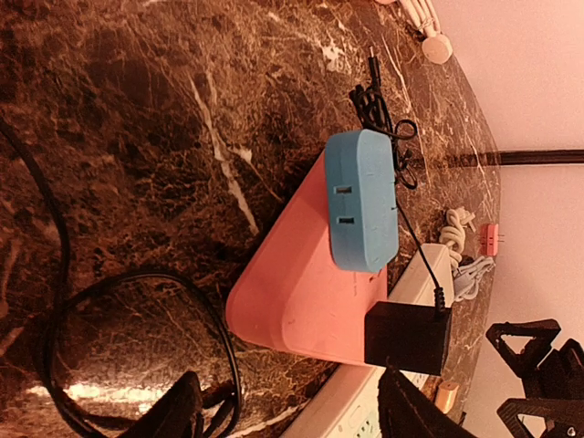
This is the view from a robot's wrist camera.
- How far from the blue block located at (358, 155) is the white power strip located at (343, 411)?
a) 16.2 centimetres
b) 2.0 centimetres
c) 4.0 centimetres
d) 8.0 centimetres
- a
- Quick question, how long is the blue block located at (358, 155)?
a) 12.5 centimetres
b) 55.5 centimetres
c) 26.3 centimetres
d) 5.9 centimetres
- d
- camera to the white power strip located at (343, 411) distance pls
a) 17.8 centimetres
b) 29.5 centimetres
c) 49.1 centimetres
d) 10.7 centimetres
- a
